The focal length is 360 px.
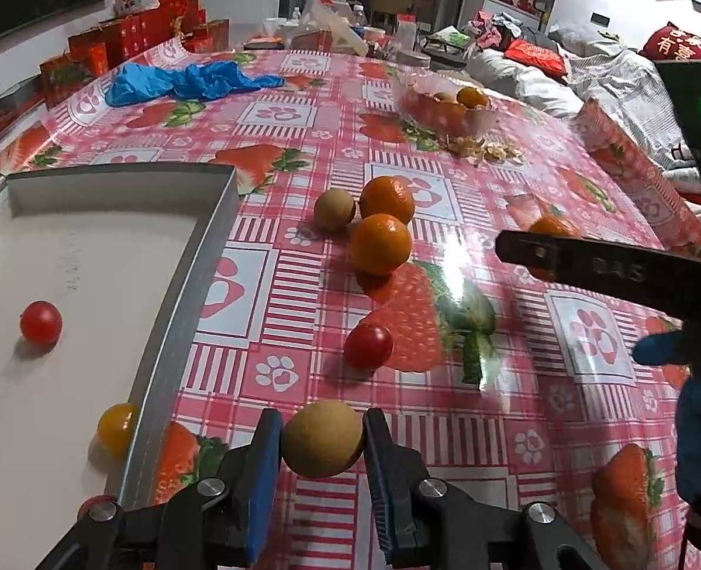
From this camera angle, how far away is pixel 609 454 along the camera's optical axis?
15.2 centimetres

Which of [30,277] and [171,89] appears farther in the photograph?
[171,89]

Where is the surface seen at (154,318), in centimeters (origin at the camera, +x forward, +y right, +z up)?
(16.2, -9.8, -1.5)

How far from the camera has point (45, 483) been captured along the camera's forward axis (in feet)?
0.312

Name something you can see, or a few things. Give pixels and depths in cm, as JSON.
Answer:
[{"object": "round brown longan", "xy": [322, 439], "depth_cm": 9.9}, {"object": "red cherry tomato", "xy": [368, 345], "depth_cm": 15.6}, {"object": "blue glove", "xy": [184, 82], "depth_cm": 37.5}]

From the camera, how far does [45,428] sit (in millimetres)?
111

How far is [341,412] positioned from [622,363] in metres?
0.219

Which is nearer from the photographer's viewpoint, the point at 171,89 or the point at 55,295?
the point at 55,295

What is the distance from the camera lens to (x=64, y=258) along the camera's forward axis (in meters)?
0.177

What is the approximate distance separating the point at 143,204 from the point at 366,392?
0.189 meters

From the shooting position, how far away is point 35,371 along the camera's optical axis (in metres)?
0.127

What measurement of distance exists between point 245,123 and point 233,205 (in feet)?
0.536

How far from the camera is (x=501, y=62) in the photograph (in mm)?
1802

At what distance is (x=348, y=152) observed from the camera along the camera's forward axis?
0.305 meters

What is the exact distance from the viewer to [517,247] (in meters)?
0.178

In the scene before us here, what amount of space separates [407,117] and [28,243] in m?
0.374

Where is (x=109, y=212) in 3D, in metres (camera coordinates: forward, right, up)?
(0.208, -0.166, 0.056)

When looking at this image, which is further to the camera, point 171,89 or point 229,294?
point 171,89
